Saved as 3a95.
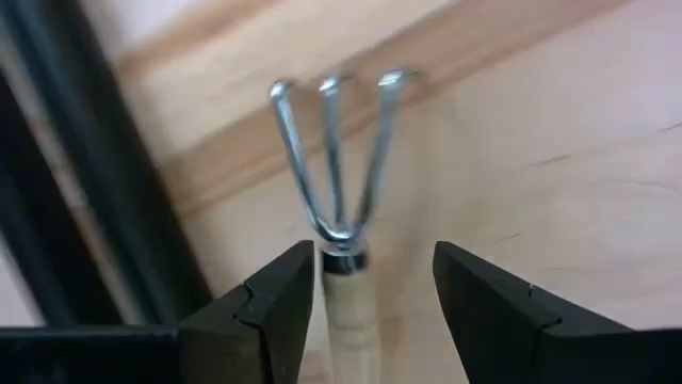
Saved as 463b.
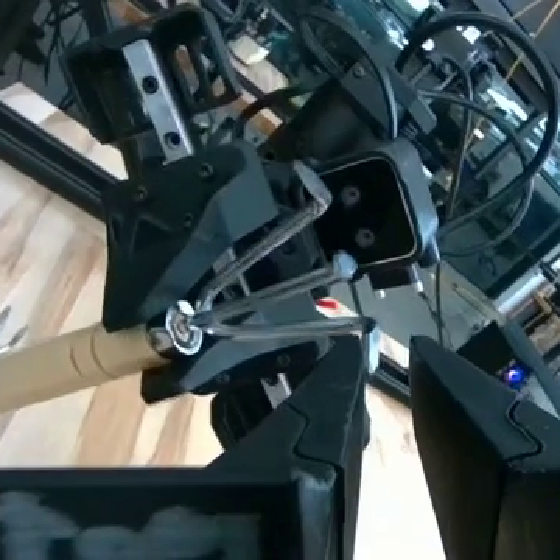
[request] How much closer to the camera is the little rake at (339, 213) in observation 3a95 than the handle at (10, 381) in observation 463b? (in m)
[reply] 0.024 metres
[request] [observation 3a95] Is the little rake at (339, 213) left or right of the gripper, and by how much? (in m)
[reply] 0.012 metres to the left
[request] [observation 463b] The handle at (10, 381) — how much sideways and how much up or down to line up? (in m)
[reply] 0.120 metres to the left; 0.033 metres down
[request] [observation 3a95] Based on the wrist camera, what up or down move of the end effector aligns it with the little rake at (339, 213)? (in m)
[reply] 0.001 metres up
